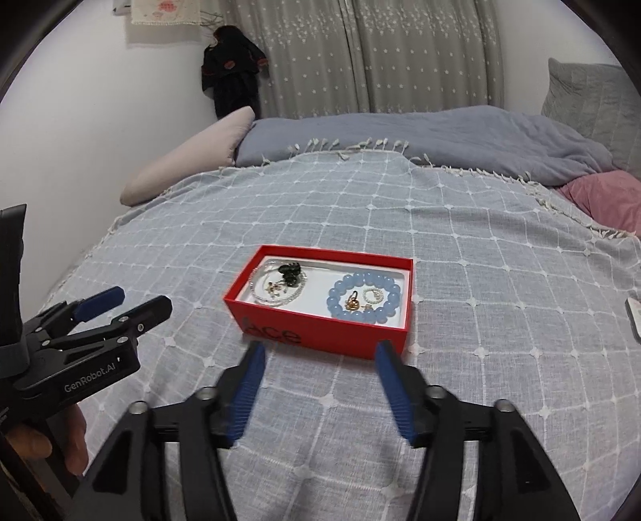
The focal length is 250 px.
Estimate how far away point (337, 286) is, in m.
0.248
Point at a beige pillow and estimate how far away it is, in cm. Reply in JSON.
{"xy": [210, 149], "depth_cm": 75.6}
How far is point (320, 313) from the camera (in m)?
0.234
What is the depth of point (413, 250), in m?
0.335
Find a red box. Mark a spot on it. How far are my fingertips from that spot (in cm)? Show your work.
Where the fingertips would meet: pixel (323, 350), depth ≈ 12.9 cm
Red box: pixel (325, 333), depth ≈ 21.6 cm
Forward = object depth − fingertip depth = 21.6 − 12.9 = 8.7 cm
Right of the fingertips ≈ 0.3 cm
Down from the fingertips ≈ 0.9 cm
Total distance = √(forward² + right² + down²) = √(8.7² + 0.3² + 0.9²) = 8.8 cm
